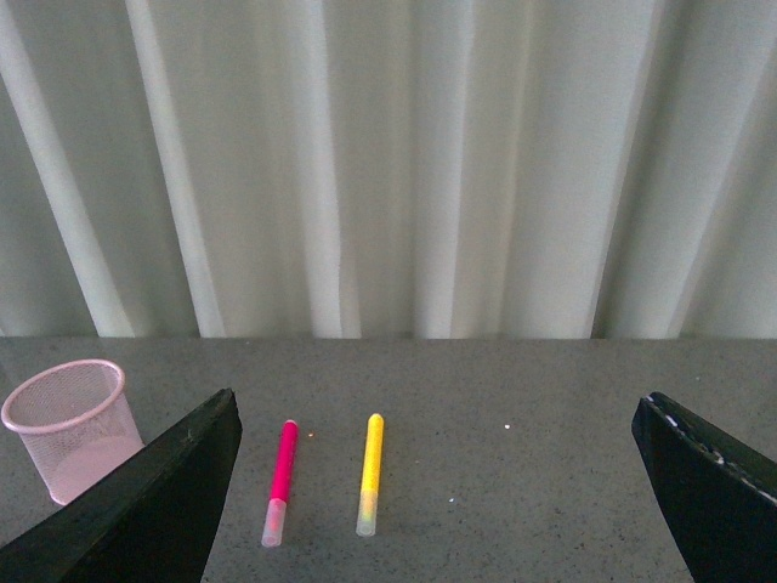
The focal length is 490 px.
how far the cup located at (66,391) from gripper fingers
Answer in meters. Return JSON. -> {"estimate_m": 0.430}
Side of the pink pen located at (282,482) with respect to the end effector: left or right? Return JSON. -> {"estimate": "left"}
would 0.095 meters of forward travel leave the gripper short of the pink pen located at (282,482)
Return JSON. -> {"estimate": true}
